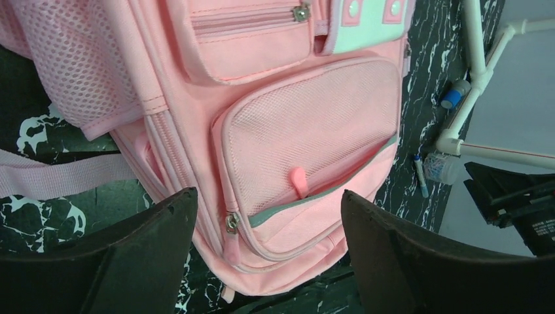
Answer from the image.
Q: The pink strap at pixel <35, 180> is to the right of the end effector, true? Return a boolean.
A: False
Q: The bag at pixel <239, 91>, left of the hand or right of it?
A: Left!
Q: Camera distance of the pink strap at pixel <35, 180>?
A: The depth is 0.201 m.
